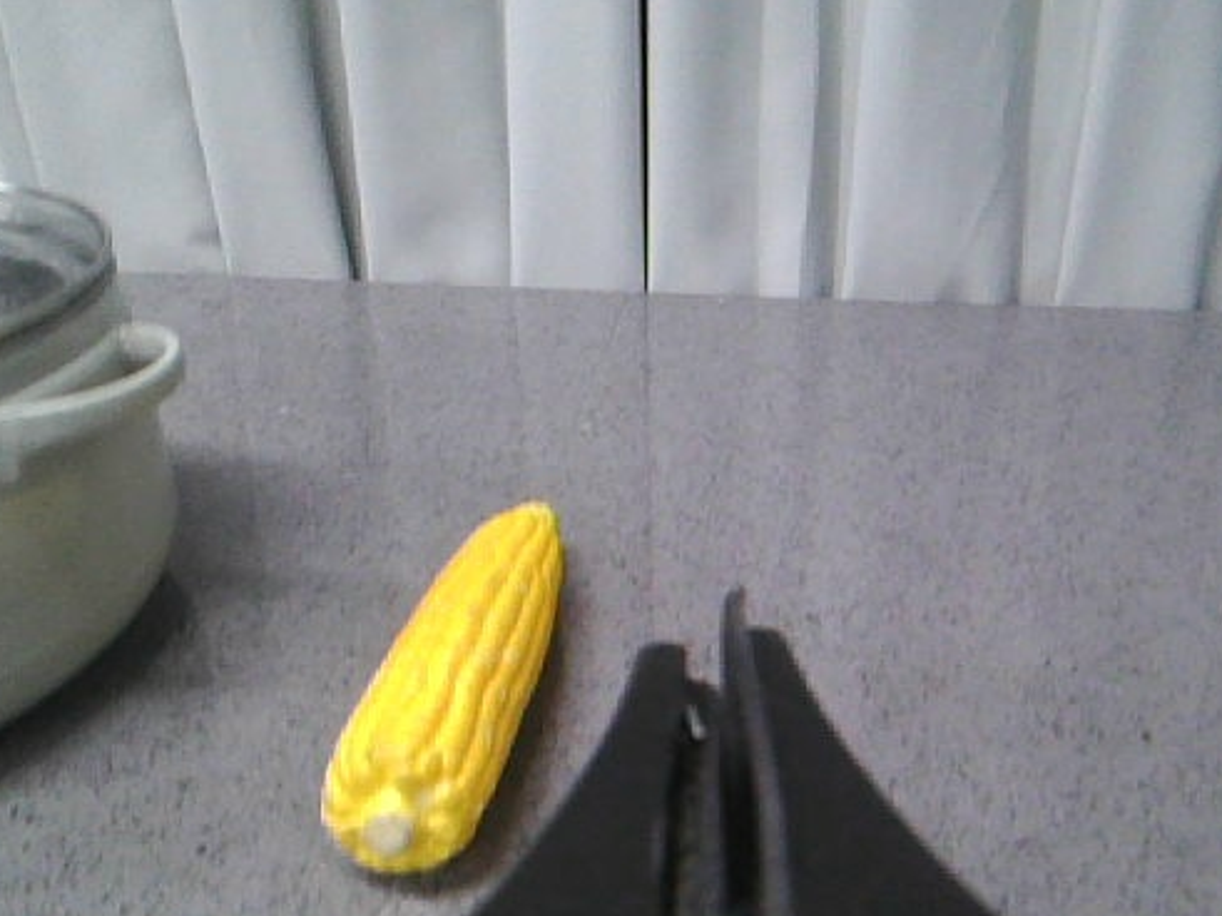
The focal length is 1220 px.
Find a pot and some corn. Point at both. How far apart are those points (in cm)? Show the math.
Pot: at (38, 481), depth ≈ 38.1 cm
Corn: at (431, 730), depth ≈ 34.8 cm
Offset across the image ≈ 14.5 cm
Depth offset = 38.1 − 34.8 = 3.3 cm
Straight-line distance = √(offset across the image² + depth offset²) = √(14.5² + 3.3²) = 14.9 cm
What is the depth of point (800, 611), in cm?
48.3
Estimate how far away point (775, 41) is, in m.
0.736
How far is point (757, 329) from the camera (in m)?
0.756
